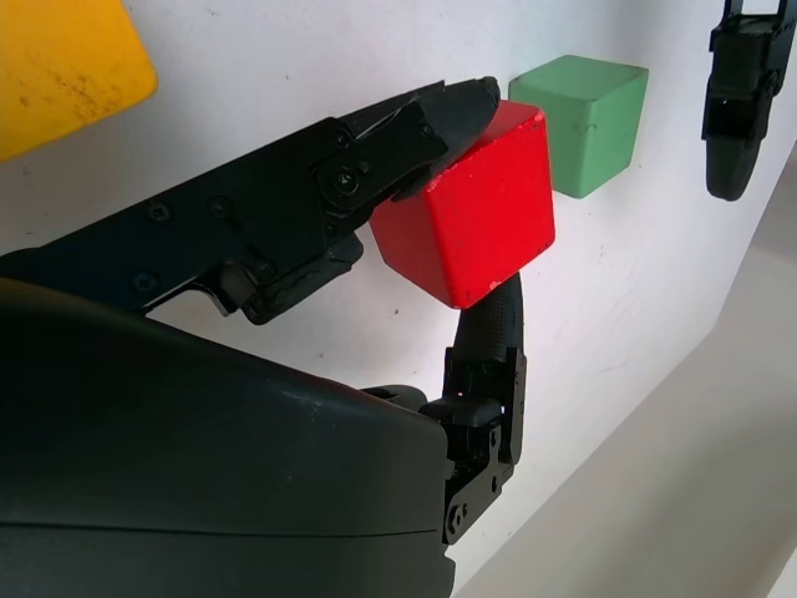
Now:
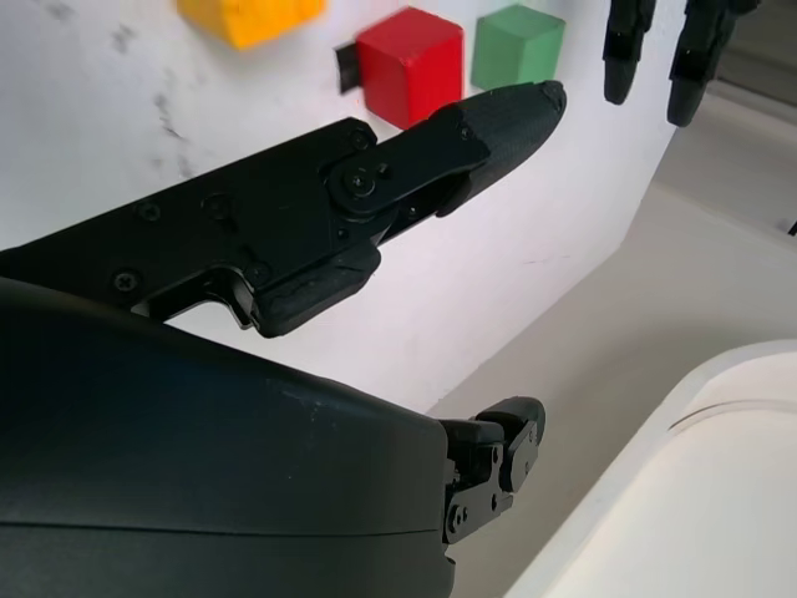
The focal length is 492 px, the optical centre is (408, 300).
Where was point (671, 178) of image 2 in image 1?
[763, 236]
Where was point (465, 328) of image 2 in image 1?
[530, 462]
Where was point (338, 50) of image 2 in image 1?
hidden
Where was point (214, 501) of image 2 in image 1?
on the gripper
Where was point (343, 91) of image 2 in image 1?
hidden
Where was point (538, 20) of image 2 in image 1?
[605, 71]
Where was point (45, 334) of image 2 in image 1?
on the gripper
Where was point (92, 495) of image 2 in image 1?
on the gripper
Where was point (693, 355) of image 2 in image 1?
out of view
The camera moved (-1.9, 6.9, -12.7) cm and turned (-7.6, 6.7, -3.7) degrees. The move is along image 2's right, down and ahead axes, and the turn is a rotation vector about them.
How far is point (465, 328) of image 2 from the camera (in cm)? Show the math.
Same point in image 1: (530, 462)
Lens distortion: small
Without the rotation = (530, 462) rotated by (7.6, -6.7, 3.7) degrees = (459, 395)
Disparity in y = 395 − 328 = 67 px
Pixels from centre = 395 − 300 = 95 px
Depth = (focal length × move down − pixels from centre × move ahead) / disparity = (492 × 6.9 − 95 × (-12.7)) / 67 = (3394.8 − (-1206.5)) / 67 = 4601.3 / 67 = 68.7 cm
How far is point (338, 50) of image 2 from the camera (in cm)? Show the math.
Same point in image 1: hidden, so can't triangulate
Estimated depth ≈ 28.4 cm
